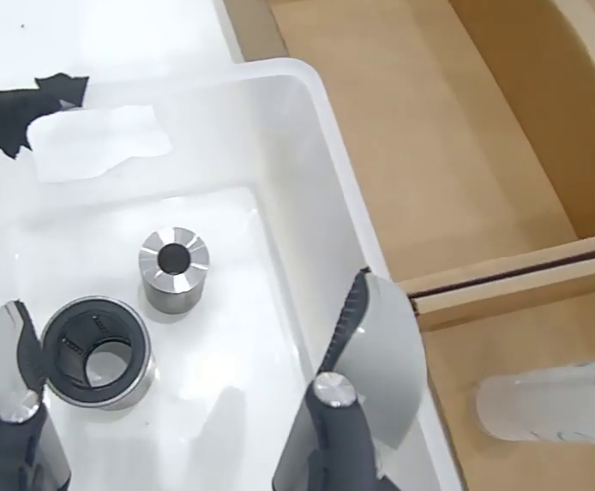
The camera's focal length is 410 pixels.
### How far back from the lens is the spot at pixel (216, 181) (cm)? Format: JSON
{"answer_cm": 28.5}

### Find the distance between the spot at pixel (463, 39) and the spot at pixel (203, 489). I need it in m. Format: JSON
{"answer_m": 0.411}

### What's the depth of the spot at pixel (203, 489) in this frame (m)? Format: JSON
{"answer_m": 0.217}

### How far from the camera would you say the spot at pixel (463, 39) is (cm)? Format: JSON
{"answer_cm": 40.2}

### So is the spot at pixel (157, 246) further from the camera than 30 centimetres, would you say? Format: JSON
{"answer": false}

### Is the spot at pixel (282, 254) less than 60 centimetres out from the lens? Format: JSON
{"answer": true}

